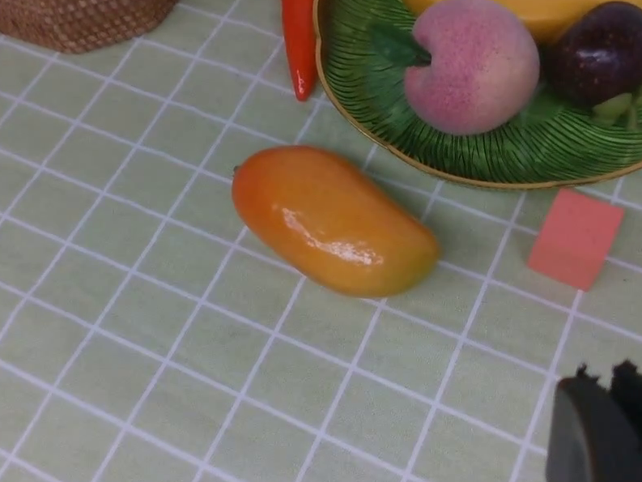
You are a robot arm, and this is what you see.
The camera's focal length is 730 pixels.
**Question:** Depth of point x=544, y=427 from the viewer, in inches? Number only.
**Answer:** 14.7

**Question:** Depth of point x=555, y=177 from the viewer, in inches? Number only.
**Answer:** 16.9

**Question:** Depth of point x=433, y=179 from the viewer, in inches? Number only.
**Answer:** 17.7

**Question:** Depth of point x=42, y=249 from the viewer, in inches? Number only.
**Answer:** 17.7

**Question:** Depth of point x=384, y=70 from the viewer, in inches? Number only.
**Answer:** 19.3

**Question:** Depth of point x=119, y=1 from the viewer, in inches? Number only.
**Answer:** 19.5

